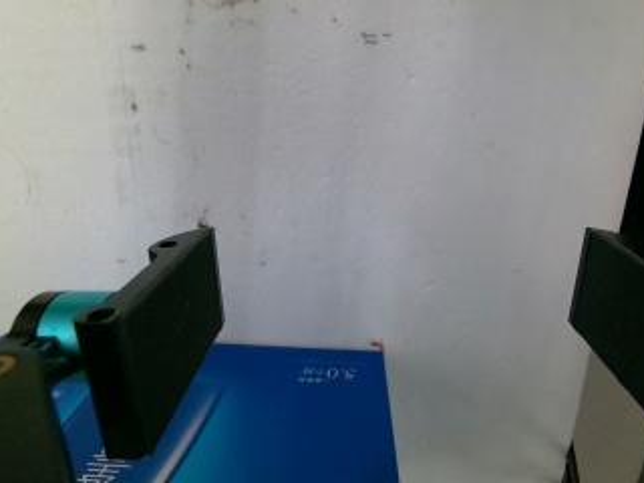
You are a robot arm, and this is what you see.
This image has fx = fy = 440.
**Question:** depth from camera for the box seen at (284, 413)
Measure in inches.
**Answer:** 8.8

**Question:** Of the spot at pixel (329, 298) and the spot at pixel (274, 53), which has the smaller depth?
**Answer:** spot at pixel (274, 53)

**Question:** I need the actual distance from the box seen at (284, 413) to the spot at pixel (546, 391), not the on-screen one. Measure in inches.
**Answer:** 7.4

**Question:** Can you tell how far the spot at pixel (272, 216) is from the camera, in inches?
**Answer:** 10.4

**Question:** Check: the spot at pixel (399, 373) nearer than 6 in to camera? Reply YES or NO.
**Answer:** NO

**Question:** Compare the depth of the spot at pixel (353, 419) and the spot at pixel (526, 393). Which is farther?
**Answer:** spot at pixel (526, 393)

